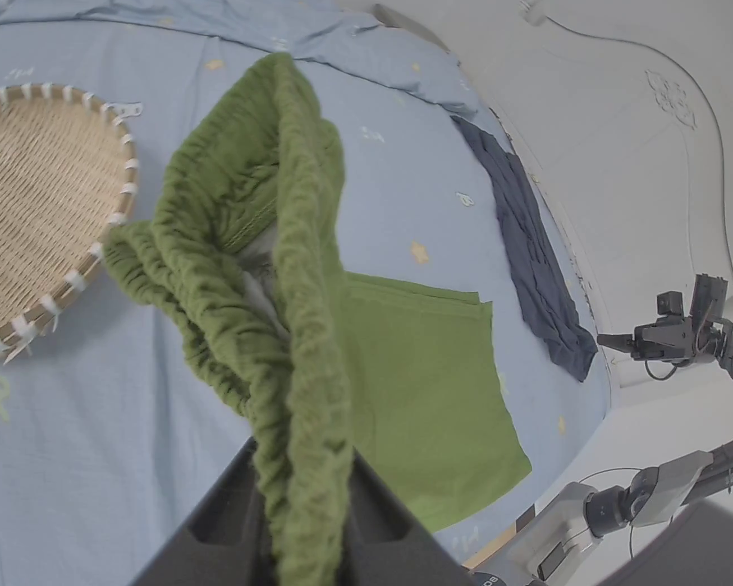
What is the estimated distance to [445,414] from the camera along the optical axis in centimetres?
34.3

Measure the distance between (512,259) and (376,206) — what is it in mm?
336

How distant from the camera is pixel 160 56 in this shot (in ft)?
0.995

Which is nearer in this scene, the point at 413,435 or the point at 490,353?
the point at 413,435

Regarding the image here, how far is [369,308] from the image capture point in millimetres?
335

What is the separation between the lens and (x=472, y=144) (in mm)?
729

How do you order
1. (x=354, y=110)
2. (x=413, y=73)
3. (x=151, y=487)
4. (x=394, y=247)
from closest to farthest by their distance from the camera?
(x=151, y=487), (x=394, y=247), (x=354, y=110), (x=413, y=73)

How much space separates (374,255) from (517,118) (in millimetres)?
1049

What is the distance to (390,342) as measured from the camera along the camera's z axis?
0.334 meters

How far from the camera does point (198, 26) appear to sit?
1.186ft

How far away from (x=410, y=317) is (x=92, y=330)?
33.8 centimetres

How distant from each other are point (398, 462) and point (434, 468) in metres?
0.053

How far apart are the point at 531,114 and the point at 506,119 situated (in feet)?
0.356

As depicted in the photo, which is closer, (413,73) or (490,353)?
(490,353)

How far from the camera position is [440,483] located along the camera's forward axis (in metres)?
0.293

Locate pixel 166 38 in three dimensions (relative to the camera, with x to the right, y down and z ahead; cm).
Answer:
(-32.6, -45.9, 32.5)

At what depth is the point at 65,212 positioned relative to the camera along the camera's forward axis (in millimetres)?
176

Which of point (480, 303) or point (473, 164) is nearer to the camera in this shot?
point (480, 303)

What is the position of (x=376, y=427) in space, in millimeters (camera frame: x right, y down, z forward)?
(14, 134, 281)

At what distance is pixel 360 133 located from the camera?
18.65 inches

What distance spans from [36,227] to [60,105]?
127 mm

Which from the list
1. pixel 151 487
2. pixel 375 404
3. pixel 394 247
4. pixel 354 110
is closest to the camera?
pixel 151 487

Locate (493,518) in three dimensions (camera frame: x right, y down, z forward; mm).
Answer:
(192, 309, 342)
